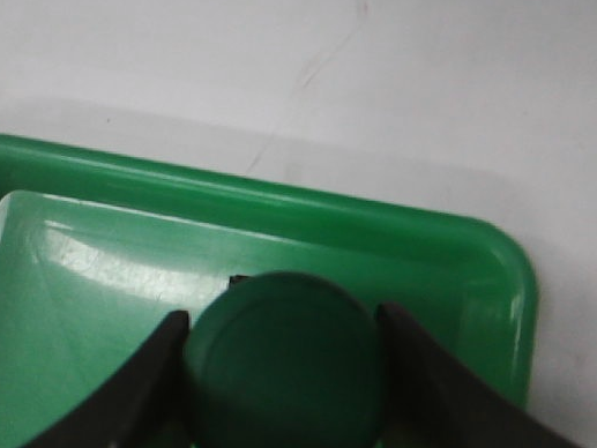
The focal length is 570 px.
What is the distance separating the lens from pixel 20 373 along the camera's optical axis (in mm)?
250

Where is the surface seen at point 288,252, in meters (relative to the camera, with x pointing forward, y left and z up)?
(0.251, 0.005, -0.012)

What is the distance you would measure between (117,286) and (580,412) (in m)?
0.203

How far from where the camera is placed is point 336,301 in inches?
3.93

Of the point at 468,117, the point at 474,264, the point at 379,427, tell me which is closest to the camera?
the point at 379,427

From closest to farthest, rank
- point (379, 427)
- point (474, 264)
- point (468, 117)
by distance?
point (379, 427), point (474, 264), point (468, 117)

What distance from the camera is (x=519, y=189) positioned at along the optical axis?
9.92 inches

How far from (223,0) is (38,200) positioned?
0.412 ft

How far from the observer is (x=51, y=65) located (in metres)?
0.262

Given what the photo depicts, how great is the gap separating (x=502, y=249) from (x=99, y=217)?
0.171 meters

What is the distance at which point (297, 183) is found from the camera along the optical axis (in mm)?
253

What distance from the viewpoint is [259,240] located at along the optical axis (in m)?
0.252

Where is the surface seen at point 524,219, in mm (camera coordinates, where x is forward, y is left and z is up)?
(251, -98, 2)

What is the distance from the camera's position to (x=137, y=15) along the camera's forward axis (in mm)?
264

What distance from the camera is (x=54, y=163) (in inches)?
9.09

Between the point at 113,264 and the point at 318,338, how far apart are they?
178 mm

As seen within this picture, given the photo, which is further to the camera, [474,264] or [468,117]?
[468,117]

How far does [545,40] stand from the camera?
0.259 meters

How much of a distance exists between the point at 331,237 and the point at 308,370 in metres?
0.145

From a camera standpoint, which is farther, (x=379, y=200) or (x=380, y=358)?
(x=379, y=200)

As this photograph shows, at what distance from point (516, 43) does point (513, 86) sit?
20 mm

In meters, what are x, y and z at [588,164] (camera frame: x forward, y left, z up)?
(0.253, -0.126, 0.026)

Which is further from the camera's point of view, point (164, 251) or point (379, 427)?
point (164, 251)
